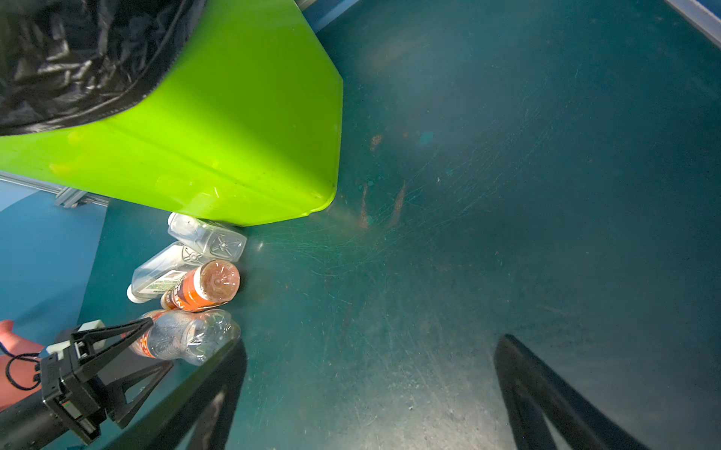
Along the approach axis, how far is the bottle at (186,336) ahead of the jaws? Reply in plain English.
The bottle at (186,336) is 6.2 inches ahead.

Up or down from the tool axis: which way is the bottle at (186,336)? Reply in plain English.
Move down.

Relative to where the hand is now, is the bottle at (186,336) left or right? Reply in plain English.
Going by the photo, left.

